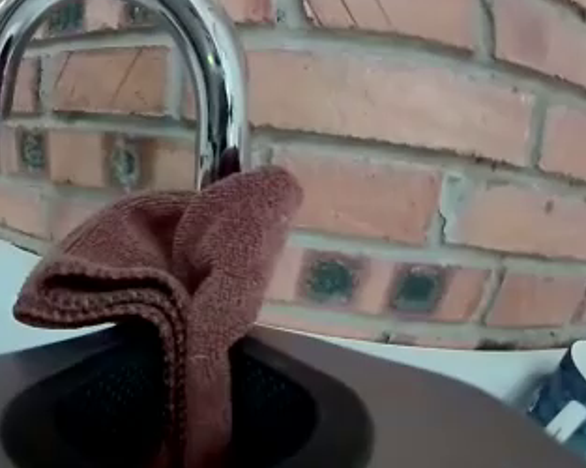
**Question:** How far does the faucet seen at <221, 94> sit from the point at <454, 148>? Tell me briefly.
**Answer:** approx 0.154m

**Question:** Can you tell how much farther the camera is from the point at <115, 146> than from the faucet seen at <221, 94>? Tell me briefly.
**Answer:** 0.080m behind.

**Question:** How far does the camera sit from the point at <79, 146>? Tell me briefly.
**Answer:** I'd estimate 0.168m.

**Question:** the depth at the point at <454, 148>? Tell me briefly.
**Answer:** Somewhere near 0.176m.

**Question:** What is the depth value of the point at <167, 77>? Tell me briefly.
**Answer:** Around 0.152m.

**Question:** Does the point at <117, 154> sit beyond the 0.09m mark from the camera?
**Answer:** yes

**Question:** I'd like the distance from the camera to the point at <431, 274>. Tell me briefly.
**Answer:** The camera is 0.210m from the point at <431, 274>.

